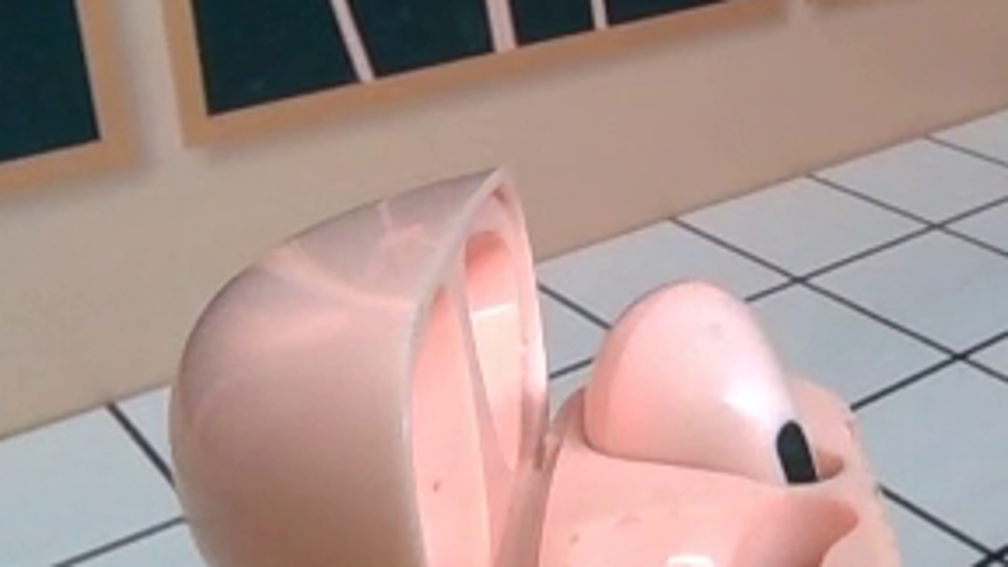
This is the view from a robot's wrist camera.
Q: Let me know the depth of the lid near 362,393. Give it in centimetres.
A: roughly 6 centimetres
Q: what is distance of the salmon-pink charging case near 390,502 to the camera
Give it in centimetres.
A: roughly 6 centimetres
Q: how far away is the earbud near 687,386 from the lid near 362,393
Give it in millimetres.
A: roughly 28 millimetres
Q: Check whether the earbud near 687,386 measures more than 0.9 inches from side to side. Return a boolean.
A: false
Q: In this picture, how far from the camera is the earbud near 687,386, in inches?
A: roughly 3 inches
